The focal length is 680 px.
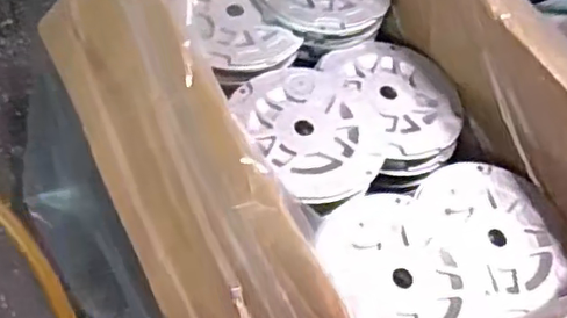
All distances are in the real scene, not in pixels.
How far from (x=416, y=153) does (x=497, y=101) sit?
0.087 m

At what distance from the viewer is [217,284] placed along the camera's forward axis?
0.481 metres

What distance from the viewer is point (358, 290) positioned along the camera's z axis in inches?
20.27

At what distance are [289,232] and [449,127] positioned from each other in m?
0.231

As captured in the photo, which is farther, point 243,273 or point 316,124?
point 316,124

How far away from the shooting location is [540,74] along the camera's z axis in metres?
0.568

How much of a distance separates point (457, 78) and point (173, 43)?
0.277 metres

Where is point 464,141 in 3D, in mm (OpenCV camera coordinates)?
(170, -18, 673)

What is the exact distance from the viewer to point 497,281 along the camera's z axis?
55.2cm

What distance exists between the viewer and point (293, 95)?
0.605m

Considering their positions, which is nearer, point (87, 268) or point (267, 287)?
point (267, 287)

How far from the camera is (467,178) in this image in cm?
60.1

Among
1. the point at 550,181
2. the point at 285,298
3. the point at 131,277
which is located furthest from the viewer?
the point at 550,181

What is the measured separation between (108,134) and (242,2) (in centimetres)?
18.8

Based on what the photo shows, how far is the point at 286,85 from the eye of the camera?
0.610 meters

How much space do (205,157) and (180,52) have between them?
0.088 metres

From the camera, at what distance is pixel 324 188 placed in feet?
1.841

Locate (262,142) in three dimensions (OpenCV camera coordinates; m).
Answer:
(-0.018, -0.014, 0.572)

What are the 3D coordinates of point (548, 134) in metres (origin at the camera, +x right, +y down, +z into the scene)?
(0.214, -0.021, 0.584)

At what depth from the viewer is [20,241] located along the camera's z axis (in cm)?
38.3

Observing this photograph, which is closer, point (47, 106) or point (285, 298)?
point (285, 298)

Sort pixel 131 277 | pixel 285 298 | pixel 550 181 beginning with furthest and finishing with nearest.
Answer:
pixel 550 181 → pixel 131 277 → pixel 285 298

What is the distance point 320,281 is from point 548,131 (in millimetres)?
253
